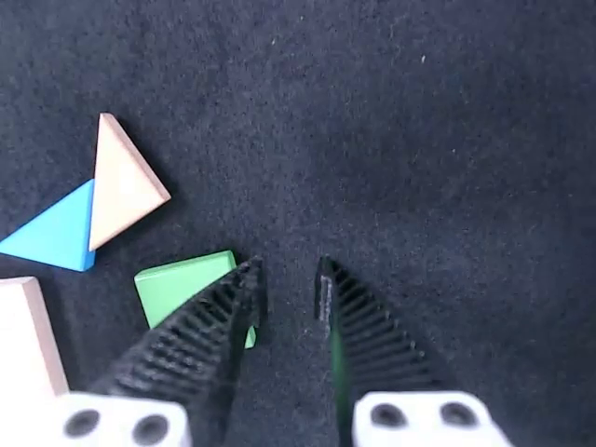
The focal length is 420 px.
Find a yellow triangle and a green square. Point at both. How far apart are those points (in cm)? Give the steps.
Yellow triangle: pixel (128, 190), depth ≈ 14.4 cm
Green square: pixel (166, 286), depth ≈ 15.0 cm
Offset in the image plane ≈ 3.5 cm
Depth offset = 15.0 - 14.4 = 0.6 cm
Total distance = sqrt(offset in the image plane^2 + depth offset^2) = sqrt(3.5^2 + 0.6^2) = 3.6 cm
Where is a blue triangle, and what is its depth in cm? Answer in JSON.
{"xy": [54, 239], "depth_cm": 15.0}
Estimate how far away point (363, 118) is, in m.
0.14
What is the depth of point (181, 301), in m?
0.15
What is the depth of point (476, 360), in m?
0.16
